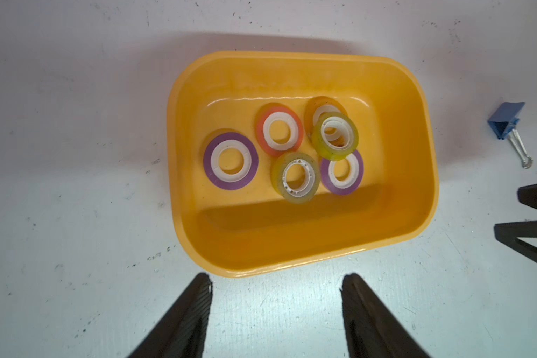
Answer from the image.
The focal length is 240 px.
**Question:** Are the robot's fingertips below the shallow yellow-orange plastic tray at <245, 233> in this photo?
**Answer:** Yes

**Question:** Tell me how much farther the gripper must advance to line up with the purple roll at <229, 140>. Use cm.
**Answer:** ~16.0 centimeters

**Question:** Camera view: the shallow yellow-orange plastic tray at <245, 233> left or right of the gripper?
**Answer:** Left

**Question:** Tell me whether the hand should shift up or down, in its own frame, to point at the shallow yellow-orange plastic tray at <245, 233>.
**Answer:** Down

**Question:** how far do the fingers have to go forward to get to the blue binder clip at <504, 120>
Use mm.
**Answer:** ~260 millimeters

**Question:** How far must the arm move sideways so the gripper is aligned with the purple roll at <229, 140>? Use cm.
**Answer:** 4.7 centimeters left

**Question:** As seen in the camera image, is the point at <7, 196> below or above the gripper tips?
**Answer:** Above

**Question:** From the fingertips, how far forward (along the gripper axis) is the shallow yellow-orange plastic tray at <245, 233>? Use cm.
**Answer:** ~11.5 centimeters

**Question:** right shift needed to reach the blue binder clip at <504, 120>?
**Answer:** Yes

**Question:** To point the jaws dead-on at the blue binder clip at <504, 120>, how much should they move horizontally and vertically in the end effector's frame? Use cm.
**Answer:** 33.1 centimeters right; 2.4 centimeters down

